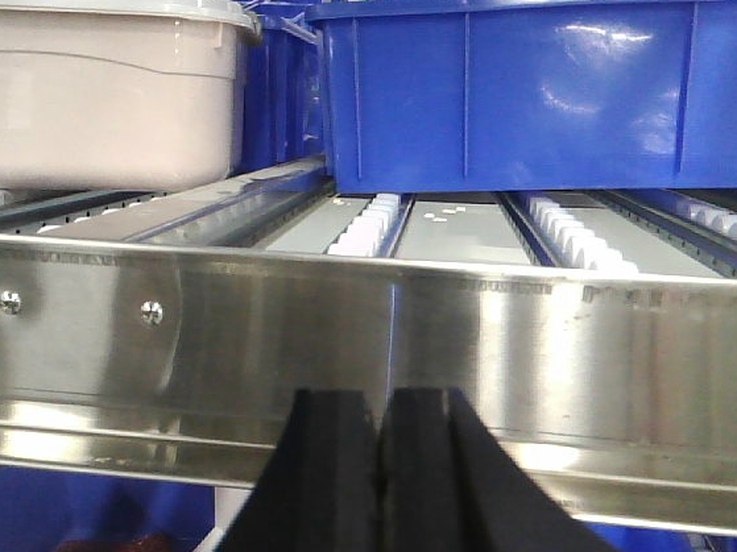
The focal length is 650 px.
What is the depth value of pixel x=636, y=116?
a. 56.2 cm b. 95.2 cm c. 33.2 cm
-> a
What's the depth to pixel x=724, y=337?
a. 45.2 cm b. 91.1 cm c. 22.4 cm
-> c
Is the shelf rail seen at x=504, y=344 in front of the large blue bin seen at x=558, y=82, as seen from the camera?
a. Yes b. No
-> a
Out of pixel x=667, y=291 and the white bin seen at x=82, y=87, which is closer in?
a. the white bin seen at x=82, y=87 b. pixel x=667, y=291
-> b
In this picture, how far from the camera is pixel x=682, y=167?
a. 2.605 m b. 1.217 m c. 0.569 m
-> c
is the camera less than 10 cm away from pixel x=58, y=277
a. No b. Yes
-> a
